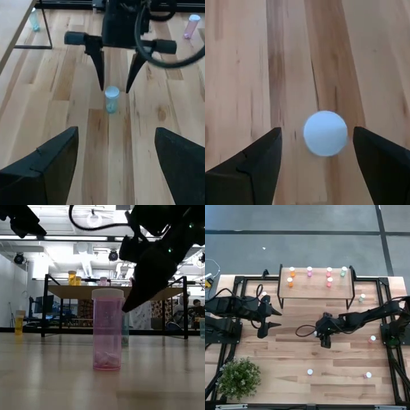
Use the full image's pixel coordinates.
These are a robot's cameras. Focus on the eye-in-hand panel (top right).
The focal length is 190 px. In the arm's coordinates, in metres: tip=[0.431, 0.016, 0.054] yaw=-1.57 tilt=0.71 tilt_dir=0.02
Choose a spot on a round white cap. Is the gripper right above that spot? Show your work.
Round white cap: pixel (326, 133)
Going straight down, the gripper lands at: (321, 133)
Gap right in the picture ≈ 0.003 m
Gap up in the picture ≈ 0.000 m
Picture right, in the arm's axes = (cos(yaw), sin(yaw)) = (cos(-1.57), sin(-1.57)) = (0.001, -1.000)
Picture up, in the arm's axes = (-sin(yaw), cos(yaw)) = (1.000, 0.001)
Move = gap right × picture right + gap up × picture up = 0.003 × (0.001, -1.000) + 0.000 × (1.000, 0.001) = (0.000, -0.003) m
Target = tip + move = (0.431, 0.016) + (0.000, -0.003) = (0.431, 0.013) m
Length of the move = √(0.000² + (-0.003)²) = 0.003 m
Lined up (within 0.02 m)? 0.003 < 0.02, so yes
